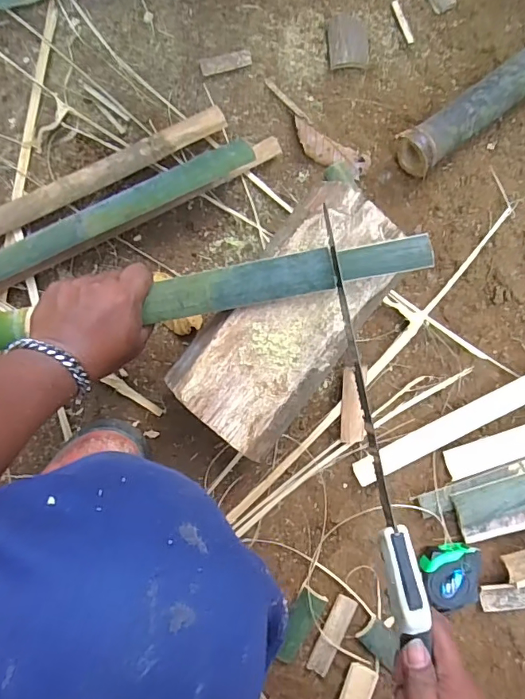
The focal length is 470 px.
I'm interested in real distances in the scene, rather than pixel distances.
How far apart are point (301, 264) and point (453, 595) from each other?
428 millimetres

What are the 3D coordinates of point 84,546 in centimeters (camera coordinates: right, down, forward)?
(-6.3, 7.0, 16.6)

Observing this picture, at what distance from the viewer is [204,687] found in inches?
6.24

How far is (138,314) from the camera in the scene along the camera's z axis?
42.9cm

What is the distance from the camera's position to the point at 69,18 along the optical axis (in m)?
0.56

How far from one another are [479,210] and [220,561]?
1.857ft

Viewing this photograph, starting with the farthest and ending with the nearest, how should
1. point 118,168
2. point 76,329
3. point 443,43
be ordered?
point 443,43
point 118,168
point 76,329

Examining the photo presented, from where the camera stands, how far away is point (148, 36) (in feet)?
1.90

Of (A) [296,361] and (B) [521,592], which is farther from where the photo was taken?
(B) [521,592]

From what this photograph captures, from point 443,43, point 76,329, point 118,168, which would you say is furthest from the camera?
point 443,43

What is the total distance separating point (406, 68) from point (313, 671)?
771 millimetres

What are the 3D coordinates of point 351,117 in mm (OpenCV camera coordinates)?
(113, -297, 597)

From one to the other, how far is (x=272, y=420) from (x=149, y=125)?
39.3 centimetres

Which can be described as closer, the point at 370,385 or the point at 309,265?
the point at 309,265

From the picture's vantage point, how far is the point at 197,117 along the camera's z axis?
1.843 ft

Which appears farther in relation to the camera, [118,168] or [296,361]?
[118,168]

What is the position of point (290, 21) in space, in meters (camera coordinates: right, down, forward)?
(0.036, -0.420, 0.598)

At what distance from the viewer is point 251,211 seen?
0.58 metres

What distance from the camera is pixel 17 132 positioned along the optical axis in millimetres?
561

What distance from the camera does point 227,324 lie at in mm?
446

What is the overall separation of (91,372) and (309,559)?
35.5cm

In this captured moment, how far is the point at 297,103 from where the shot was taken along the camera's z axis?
0.59 meters

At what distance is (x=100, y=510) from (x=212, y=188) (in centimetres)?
46.8
